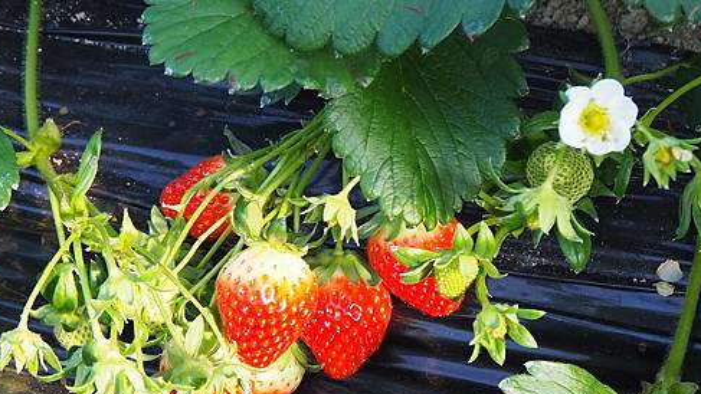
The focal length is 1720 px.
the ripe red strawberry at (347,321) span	0.041 metres
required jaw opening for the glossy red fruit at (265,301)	0.032 metres
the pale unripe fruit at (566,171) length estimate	0.021 metres
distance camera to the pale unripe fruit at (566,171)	0.525 metres
